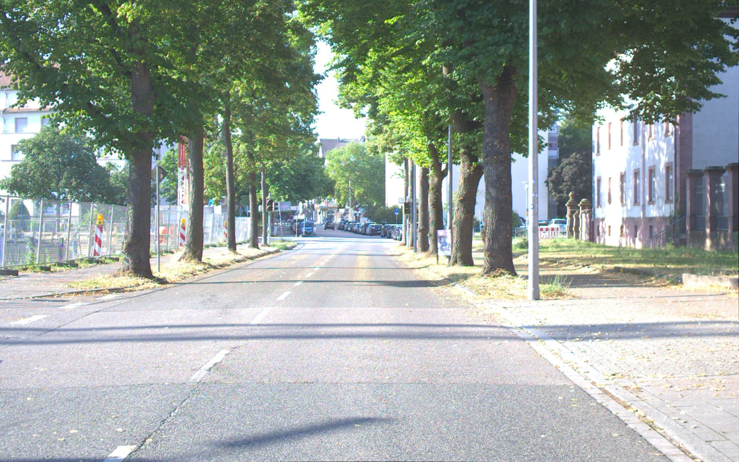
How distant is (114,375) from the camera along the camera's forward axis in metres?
11.8

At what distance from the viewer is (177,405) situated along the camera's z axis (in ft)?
32.3

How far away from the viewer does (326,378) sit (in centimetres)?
1140

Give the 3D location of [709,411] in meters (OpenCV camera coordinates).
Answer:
(2.51, 1.35, 9.65)

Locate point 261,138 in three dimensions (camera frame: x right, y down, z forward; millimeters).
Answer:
(-5343, -4427, 67035)

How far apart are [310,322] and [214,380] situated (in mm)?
6020

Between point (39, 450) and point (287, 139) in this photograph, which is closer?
point (39, 450)

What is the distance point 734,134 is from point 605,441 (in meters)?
56.6

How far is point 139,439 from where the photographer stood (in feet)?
27.6

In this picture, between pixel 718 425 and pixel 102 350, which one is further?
pixel 102 350

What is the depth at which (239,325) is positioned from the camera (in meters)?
16.8

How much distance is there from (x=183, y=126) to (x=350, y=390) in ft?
73.4

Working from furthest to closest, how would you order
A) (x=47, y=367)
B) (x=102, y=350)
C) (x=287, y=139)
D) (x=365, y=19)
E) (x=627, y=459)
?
(x=287, y=139), (x=365, y=19), (x=102, y=350), (x=47, y=367), (x=627, y=459)

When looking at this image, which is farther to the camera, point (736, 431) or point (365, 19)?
point (365, 19)

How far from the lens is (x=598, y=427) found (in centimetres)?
898

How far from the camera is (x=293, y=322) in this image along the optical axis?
17.3 m

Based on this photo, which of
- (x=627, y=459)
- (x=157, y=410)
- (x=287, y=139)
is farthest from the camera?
(x=287, y=139)

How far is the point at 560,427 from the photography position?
8.97 meters

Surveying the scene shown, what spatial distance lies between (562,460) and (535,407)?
6.74ft

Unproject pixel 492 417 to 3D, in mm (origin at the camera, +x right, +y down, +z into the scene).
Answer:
(900, 1357, 9434)

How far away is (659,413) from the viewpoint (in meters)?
9.56

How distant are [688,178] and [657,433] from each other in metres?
56.7

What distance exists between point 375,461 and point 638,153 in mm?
69339
